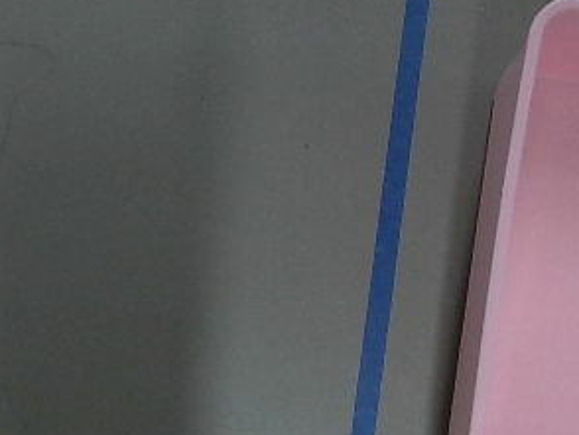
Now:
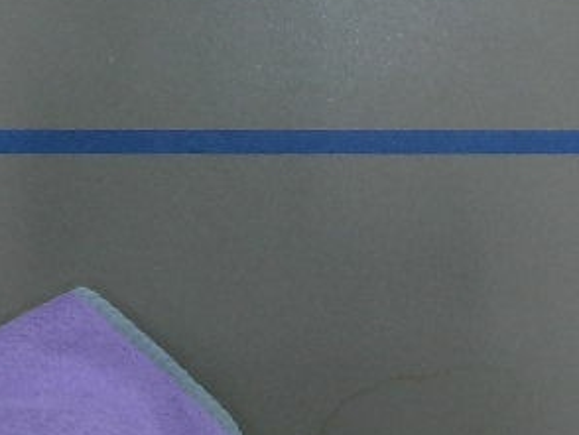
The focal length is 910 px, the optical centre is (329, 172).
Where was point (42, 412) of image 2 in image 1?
out of view
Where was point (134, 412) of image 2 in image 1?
out of view
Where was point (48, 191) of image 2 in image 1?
out of view
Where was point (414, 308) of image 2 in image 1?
out of view
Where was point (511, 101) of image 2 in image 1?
out of view
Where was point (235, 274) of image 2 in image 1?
out of view
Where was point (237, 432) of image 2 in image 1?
out of view
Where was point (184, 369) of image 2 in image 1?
out of view
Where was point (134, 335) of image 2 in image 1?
out of view
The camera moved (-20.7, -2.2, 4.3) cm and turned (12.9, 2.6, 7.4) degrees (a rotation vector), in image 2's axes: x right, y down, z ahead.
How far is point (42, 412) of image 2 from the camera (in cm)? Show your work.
Match in image 1: out of view, so can't triangulate
Estimated depth ≈ 30.2 cm
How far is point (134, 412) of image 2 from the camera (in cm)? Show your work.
Match in image 1: out of view, so can't triangulate
Estimated depth ≈ 32.2 cm
